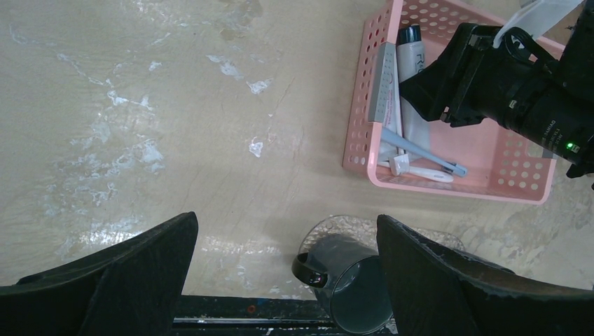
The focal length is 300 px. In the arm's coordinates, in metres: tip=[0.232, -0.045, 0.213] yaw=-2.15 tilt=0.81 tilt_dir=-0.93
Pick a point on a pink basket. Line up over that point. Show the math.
Pink basket: pixel (510, 176)
Where the gripper would land: (230, 175)
Offset right in the picture: about 0.407 m
Offset up in the picture: about -0.009 m
Picture right, in the arm's axes = (cos(yaw), sin(yaw)) = (cos(-2.15), sin(-2.15)) = (-0.547, -0.837)
Picture up, in the arm's axes = (-sin(yaw), cos(yaw)) = (0.837, -0.547)
Move = offset right * picture right + offset up * picture up = 0.407 * (-0.547, -0.837) + (-0.009) * (0.837, -0.547) = (-0.230, -0.336) m
New position = tip + move = (0.232, -0.045) + (-0.230, -0.336) = (0.002, -0.381) m
Length of the move = sqrt((-0.230)^2 + (-0.336)^2) = 0.407 m
Lined up before moving (within 0.02 m)? 0.407 >= 0.02, so no
